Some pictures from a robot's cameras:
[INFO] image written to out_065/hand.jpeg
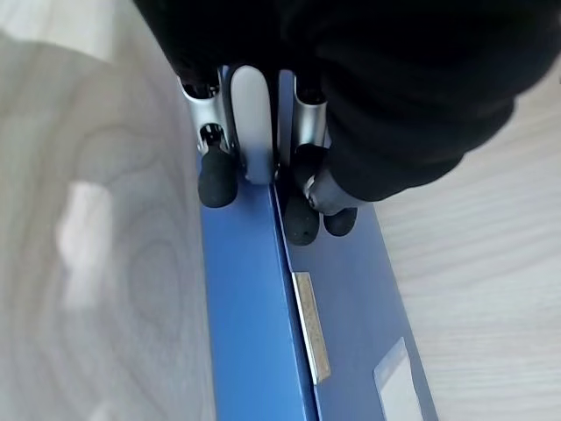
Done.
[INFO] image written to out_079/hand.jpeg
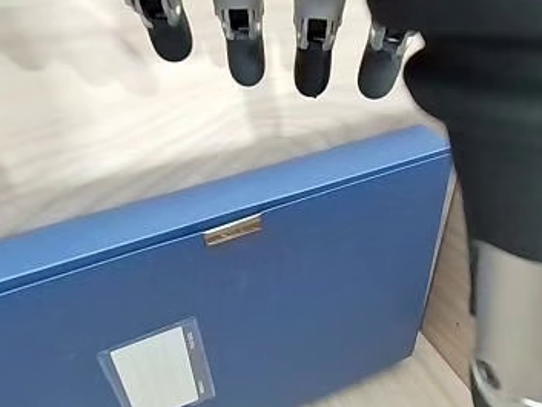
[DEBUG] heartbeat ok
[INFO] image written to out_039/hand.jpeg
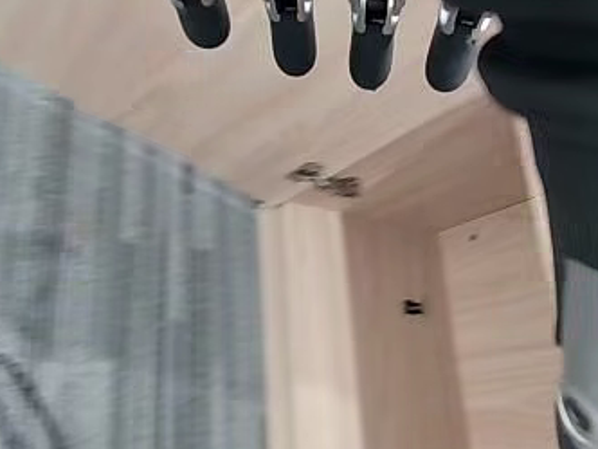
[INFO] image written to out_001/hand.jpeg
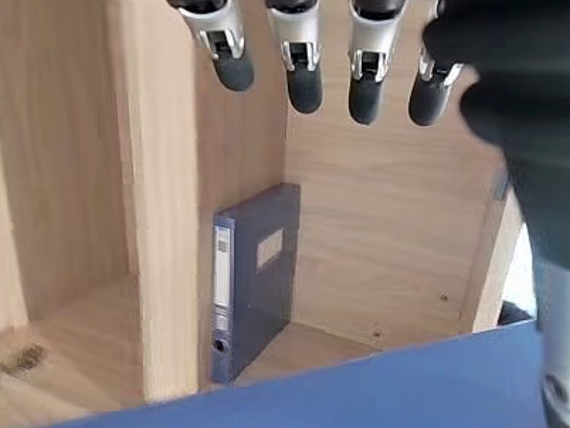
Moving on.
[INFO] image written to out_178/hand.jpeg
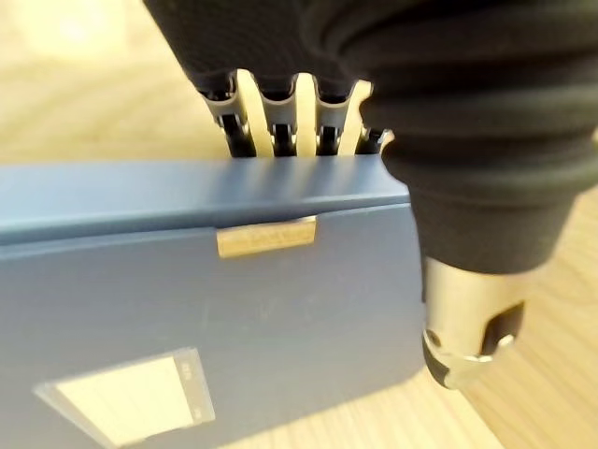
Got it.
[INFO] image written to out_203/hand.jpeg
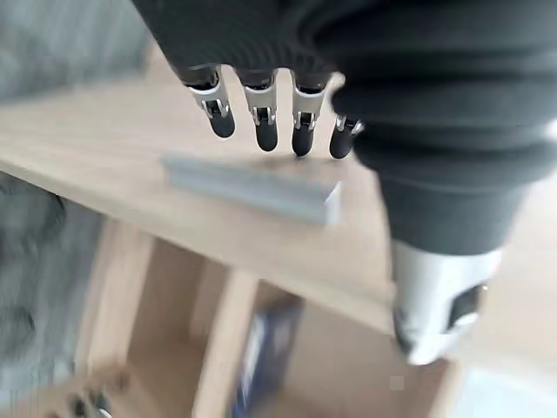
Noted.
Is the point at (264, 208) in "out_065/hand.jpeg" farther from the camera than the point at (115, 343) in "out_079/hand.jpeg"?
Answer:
nope
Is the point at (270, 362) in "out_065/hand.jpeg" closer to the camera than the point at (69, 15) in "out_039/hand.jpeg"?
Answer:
yep
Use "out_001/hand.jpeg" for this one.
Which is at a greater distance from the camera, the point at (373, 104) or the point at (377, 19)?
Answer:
point at (373, 104)
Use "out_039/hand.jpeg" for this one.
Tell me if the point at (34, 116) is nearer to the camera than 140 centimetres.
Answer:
yep
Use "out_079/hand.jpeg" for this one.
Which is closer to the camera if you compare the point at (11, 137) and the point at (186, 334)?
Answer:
point at (11, 137)
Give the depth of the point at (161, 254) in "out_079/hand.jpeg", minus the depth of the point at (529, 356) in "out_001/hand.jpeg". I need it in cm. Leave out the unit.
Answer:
12.7
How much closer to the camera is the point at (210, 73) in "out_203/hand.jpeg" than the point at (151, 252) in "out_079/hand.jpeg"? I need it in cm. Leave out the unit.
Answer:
13.9
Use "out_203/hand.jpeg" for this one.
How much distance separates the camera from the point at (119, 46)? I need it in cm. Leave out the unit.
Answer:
61.3
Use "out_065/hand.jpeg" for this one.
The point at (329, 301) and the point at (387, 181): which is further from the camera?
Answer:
point at (329, 301)
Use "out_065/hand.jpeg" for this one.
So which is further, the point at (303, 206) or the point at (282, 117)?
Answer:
point at (282, 117)
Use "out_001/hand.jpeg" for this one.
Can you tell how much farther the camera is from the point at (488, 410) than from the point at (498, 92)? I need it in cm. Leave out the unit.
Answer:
5.4
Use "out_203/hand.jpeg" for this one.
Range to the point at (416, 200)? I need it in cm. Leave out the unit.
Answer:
6.6
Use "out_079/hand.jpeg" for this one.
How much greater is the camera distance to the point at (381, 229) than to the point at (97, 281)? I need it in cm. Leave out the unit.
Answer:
7.3
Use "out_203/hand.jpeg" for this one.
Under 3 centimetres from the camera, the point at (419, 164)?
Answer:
nope
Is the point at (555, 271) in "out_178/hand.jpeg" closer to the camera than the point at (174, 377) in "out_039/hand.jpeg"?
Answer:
yep
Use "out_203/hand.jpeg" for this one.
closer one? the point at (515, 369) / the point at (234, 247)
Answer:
point at (515, 369)
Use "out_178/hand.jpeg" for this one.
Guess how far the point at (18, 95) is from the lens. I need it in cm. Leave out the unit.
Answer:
12.5
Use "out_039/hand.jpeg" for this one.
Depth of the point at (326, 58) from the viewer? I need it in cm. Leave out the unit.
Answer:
53.2
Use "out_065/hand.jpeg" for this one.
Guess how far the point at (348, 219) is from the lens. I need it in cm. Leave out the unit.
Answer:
11.9
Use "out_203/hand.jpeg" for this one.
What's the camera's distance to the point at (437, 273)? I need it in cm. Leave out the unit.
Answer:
7.2
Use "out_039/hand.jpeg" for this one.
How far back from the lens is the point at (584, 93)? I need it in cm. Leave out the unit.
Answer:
5.9
